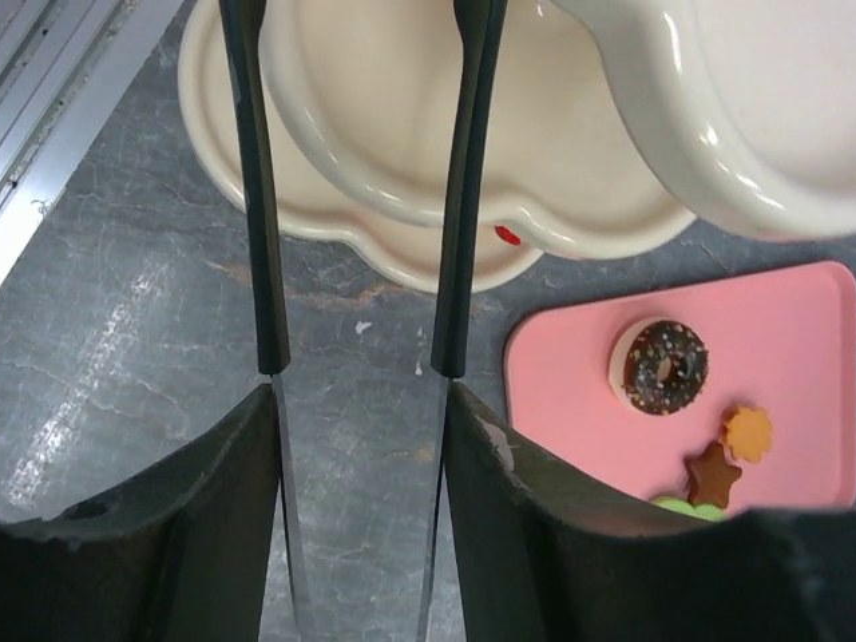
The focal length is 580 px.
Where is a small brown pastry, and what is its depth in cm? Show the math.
Location: (712, 474)
Endpoints: (707, 503), (717, 441)
Apparent span = √((717 - 707)² + (503 - 441)²) = 63 px
True span ≈ 4.7 cm
Depth = focal length · true span / apparent span = 580 · 4.7 / 63 = 43.3 cm
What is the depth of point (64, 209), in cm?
31.3
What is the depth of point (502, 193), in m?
0.22
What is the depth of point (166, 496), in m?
0.08
